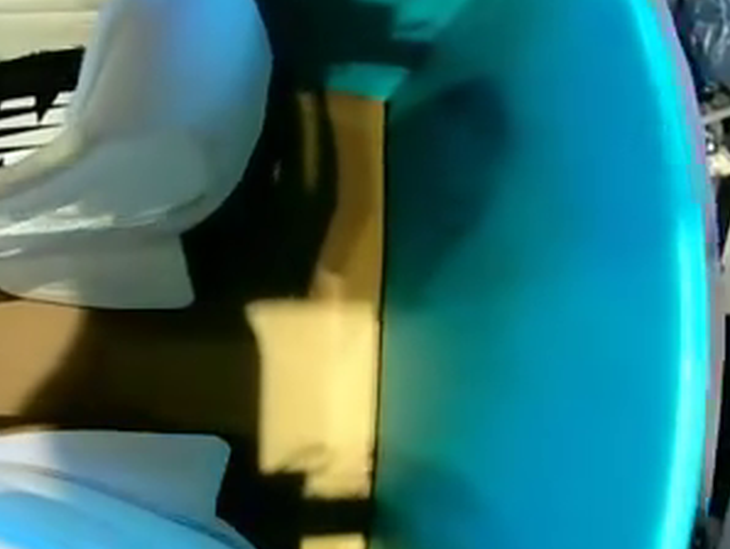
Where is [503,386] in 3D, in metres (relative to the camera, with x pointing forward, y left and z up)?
(0.116, -0.032, -0.025)

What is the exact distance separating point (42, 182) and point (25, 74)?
0.080 meters

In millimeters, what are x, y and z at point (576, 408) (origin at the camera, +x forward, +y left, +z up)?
(90, -41, -23)

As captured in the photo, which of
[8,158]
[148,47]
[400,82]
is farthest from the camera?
[400,82]

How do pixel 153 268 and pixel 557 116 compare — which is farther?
pixel 153 268

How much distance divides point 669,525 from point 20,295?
0.195m

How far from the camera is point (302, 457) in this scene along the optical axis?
0.179 m

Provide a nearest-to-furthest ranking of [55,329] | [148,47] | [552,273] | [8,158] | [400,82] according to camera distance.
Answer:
[148,47], [552,273], [8,158], [55,329], [400,82]

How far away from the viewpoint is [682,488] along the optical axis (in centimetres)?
6.6

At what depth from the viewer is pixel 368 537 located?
181 millimetres

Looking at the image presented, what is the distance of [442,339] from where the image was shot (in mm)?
149

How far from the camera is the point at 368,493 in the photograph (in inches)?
7.25

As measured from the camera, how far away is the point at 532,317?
109 millimetres

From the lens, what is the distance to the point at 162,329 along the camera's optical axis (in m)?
0.173

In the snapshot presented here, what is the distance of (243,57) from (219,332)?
110 millimetres

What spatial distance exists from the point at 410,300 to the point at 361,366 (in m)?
0.035

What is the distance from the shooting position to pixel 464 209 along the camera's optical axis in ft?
0.474

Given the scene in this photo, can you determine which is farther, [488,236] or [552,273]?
[488,236]

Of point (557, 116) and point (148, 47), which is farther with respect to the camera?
point (557, 116)

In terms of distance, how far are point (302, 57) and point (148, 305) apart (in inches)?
4.23

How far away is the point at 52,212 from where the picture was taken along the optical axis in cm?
9.5

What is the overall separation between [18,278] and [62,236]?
0.165 ft

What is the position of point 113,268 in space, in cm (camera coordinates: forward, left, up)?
(14.3, 7.4, 0.5)
